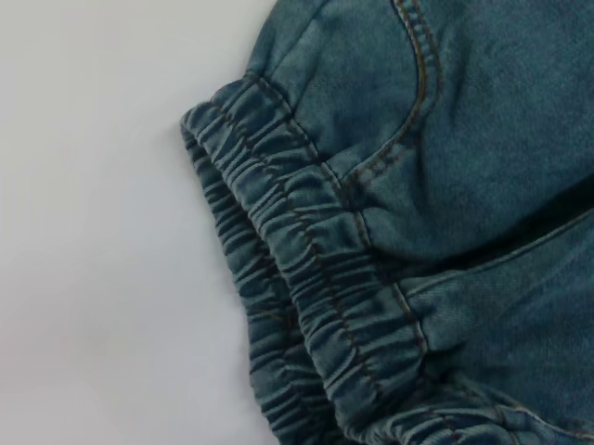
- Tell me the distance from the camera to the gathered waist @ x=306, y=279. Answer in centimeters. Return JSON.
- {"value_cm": 25.2}
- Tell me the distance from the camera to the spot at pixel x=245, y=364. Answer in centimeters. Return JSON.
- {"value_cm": 26.3}
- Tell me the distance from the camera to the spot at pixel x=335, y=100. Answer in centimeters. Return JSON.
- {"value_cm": 27.3}
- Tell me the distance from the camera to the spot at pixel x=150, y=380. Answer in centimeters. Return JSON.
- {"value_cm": 26.7}
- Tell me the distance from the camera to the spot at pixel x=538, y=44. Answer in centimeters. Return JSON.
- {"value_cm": 27.0}
